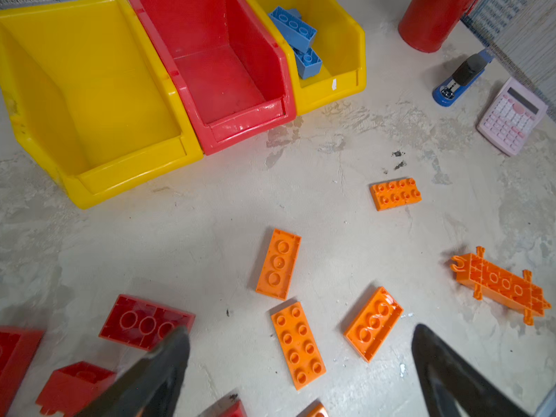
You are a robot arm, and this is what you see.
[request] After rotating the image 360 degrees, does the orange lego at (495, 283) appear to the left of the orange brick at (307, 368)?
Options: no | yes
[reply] no
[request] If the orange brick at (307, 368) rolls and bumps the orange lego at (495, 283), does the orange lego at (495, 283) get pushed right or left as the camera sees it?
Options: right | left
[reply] right
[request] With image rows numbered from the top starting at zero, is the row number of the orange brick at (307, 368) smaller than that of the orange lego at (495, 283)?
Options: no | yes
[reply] no
